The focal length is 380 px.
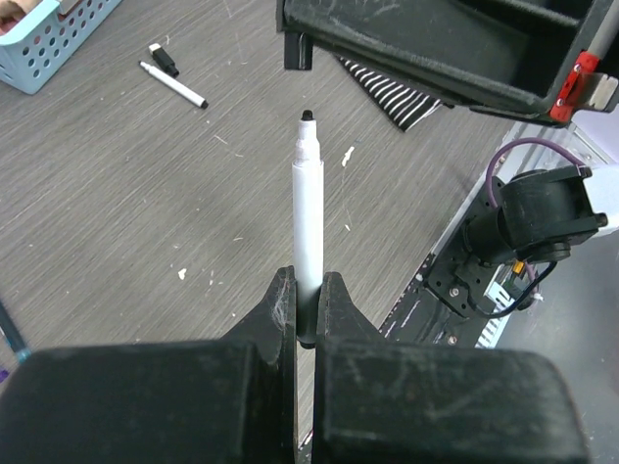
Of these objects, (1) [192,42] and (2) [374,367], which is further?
(1) [192,42]

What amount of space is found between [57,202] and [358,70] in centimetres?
37.9

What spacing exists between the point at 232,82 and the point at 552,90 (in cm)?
39.7

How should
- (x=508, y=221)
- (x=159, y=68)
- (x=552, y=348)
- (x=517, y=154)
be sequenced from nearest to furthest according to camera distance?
1. (x=508, y=221)
2. (x=159, y=68)
3. (x=552, y=348)
4. (x=517, y=154)

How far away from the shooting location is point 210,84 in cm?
43.6

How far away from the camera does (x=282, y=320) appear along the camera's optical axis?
0.094m

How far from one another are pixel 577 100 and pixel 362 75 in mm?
422

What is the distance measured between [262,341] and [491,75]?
10.1 cm

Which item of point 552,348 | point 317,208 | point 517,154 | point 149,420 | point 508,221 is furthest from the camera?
point 517,154

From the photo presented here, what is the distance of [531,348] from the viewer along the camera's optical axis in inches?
18.27

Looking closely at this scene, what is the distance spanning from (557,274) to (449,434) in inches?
22.87

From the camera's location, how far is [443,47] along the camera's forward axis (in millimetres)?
110

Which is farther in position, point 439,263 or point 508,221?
point 439,263

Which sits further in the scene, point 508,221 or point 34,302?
point 508,221

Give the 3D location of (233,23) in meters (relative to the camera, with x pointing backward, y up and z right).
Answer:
(-0.471, 0.257, -0.094)

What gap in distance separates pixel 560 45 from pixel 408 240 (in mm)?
361

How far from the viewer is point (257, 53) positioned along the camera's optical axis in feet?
1.539

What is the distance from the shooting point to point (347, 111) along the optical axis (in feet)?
1.593

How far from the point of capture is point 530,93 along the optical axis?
0.108m

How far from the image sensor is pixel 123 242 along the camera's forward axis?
14.14 inches

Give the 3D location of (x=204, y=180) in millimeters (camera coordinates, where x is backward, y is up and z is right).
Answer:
(-401, 54, -110)

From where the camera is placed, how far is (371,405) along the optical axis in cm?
3.5

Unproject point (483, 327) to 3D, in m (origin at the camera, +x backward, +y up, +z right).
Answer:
(-0.451, -0.113, 0.206)
